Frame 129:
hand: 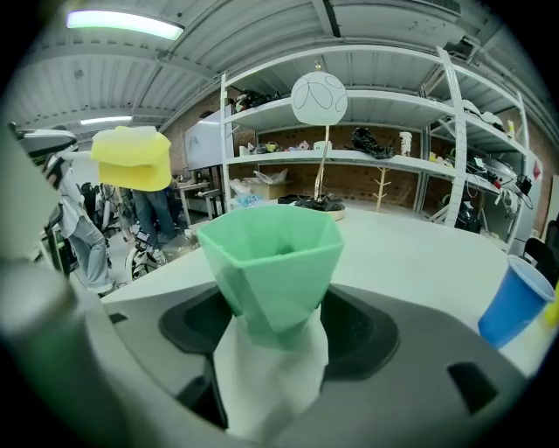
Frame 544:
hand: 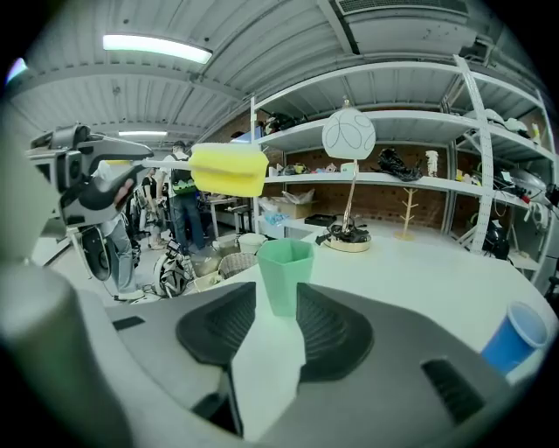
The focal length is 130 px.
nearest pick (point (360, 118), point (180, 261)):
Point (360, 118)
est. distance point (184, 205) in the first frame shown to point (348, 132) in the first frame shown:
2.63 metres
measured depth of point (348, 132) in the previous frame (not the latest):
1.18 metres
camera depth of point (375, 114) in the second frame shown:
0.61 metres
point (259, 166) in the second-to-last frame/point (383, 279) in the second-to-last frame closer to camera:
Point (383, 279) in the second-to-last frame
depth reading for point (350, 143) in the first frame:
1.21 metres
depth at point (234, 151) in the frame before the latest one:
1.43 metres
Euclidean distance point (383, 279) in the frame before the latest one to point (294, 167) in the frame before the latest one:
1.66 metres
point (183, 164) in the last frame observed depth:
0.14 metres
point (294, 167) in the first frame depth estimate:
1.62 metres
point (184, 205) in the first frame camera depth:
2.02 metres
